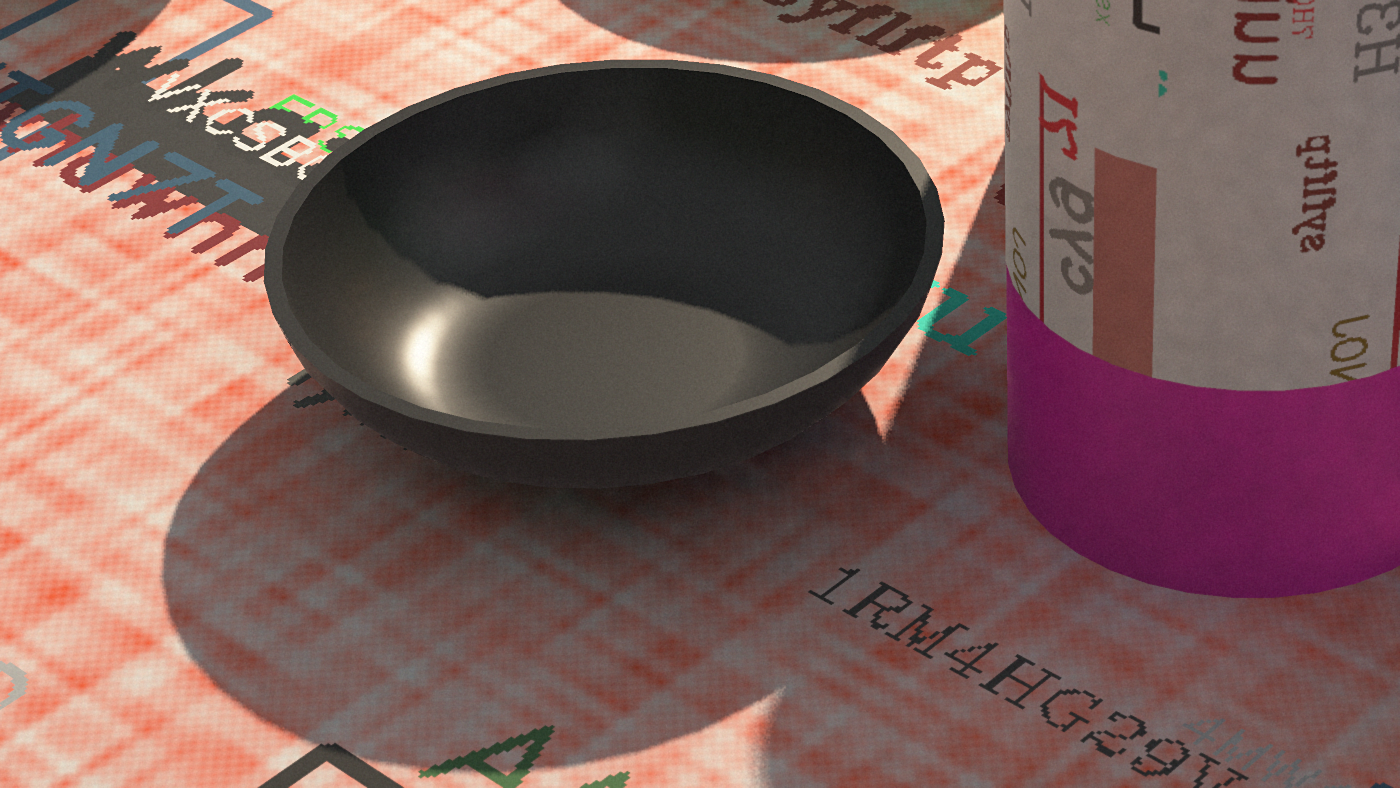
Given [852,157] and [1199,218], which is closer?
[1199,218]

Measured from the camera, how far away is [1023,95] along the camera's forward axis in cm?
52.2

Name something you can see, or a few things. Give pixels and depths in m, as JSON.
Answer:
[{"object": "bowl", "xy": [605, 269], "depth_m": 0.623}]

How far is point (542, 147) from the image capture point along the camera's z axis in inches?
24.86

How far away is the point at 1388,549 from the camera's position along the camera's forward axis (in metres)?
0.55

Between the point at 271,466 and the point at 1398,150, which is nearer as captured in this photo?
the point at 1398,150

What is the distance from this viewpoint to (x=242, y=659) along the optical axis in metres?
0.55

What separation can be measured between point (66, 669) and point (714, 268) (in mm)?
140

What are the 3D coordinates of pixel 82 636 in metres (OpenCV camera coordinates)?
(-0.097, 0.038, 0.555)

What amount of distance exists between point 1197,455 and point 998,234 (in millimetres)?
109

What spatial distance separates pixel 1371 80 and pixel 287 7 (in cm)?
28.5

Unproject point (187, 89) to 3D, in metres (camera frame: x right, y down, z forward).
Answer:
(-0.100, -0.060, 0.689)

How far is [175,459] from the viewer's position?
0.59 m

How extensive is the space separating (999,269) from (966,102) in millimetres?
57

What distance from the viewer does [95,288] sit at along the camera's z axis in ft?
2.08

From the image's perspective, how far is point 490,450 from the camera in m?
0.55

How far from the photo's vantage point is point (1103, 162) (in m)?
0.51

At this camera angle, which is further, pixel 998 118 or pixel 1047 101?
pixel 998 118
